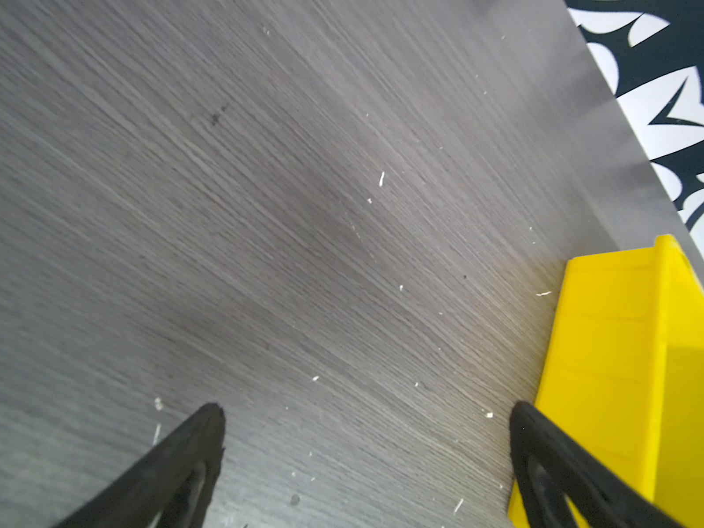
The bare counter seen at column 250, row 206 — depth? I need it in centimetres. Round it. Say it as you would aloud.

fifteen centimetres

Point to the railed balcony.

not in this picture

